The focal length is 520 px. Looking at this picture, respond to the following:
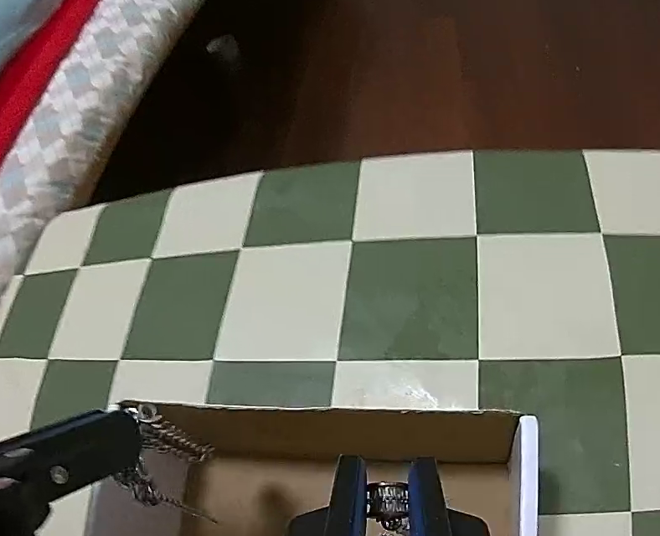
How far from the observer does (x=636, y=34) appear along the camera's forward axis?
1.076 metres

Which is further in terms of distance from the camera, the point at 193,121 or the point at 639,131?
the point at 193,121

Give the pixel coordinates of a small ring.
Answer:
(390, 497)

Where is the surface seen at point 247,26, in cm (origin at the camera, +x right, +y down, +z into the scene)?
(-27.6, -77.7, 151.6)

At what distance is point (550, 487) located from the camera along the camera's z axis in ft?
0.690

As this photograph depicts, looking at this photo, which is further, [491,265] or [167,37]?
[167,37]

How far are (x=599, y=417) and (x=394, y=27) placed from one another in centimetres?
129.8

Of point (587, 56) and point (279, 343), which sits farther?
point (587, 56)

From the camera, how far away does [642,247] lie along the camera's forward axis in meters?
0.266

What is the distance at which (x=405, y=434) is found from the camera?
0.658 ft

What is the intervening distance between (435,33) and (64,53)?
93.3 centimetres

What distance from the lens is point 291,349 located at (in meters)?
0.291

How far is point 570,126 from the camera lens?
36.95 inches

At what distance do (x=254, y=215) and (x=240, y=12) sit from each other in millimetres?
1518

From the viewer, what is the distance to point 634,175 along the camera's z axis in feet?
0.971

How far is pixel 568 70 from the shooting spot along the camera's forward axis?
1.038m

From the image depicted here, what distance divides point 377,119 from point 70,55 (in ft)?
2.139

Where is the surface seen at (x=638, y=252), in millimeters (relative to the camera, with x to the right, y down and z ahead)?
(180, -14, 265)
